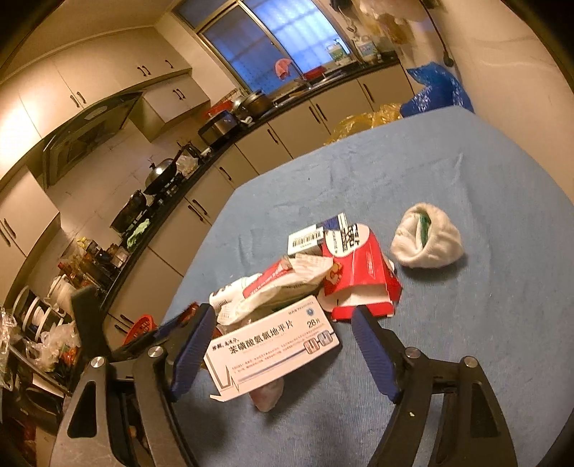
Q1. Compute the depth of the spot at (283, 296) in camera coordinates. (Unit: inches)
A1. approximately 8 inches

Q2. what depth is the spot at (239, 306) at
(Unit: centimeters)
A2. approximately 21 centimeters

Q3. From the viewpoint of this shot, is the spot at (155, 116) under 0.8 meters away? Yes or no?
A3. no

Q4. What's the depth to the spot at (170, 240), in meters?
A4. approximately 1.07 meters

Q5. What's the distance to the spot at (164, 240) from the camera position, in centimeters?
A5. approximately 103 centimeters

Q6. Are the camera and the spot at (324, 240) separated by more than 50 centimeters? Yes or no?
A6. no

